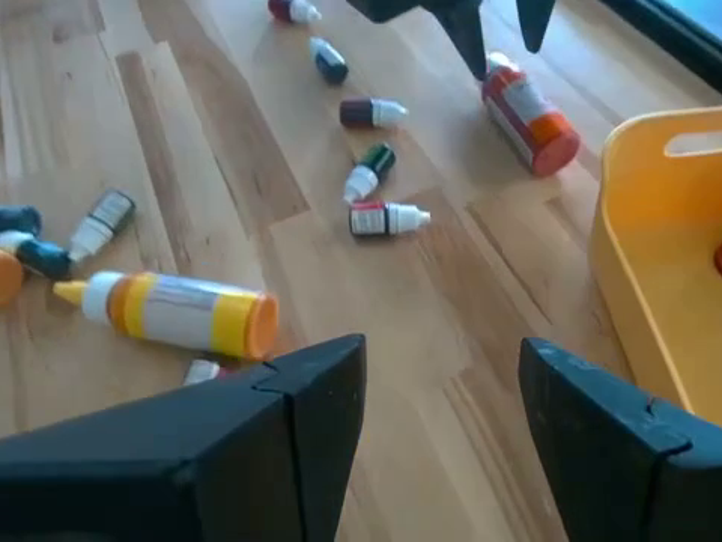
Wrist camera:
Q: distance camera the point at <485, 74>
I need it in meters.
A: Depth: 0.32 m.
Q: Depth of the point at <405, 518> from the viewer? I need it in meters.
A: The depth is 0.22 m.
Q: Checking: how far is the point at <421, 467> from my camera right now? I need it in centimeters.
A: About 23 cm.
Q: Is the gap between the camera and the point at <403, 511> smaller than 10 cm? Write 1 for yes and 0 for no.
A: 0
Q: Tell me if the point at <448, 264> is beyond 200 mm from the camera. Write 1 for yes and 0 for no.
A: 1
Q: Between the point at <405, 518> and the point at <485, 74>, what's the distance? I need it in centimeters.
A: Estimated: 27 cm.
